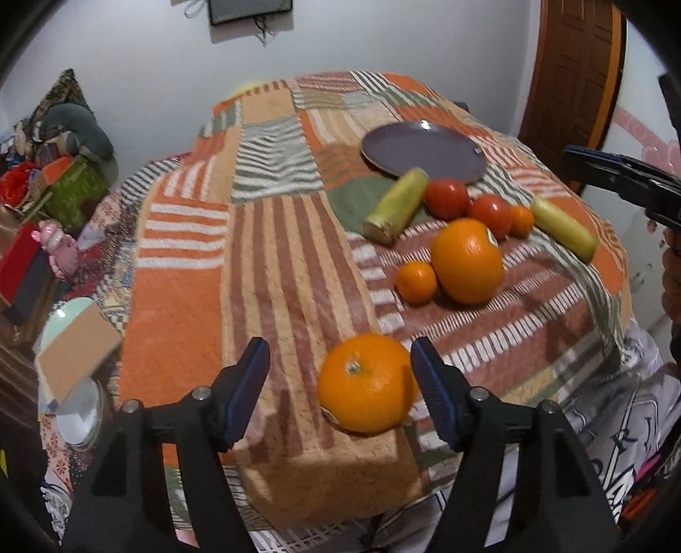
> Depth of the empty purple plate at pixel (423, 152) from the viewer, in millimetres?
Around 365mm.
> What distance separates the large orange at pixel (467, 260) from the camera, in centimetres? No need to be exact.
17cm from the camera.
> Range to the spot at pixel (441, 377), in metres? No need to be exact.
0.08m or so.
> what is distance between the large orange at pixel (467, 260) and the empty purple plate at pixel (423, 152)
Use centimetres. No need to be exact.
27cm or so.
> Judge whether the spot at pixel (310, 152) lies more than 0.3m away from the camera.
yep
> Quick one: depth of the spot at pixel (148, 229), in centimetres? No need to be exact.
It's roughly 23cm from the lens.
